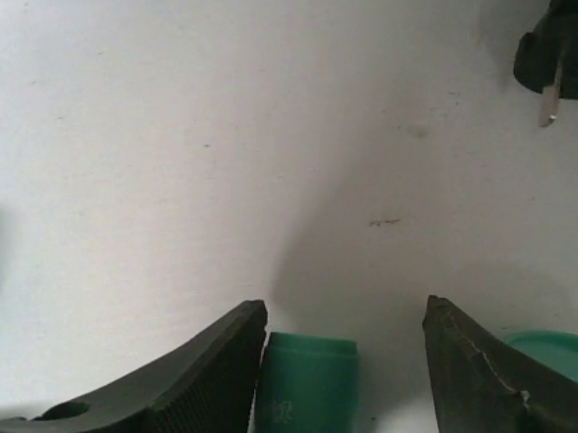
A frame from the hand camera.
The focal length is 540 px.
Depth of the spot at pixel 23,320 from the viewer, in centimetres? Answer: 18.1 centimetres.
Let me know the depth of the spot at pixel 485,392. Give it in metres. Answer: 0.079 metres.
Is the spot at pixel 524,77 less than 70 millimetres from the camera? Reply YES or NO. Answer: NO.
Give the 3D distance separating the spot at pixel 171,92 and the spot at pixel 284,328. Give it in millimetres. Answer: 80 millimetres.
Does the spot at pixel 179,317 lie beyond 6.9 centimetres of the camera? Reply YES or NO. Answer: YES.
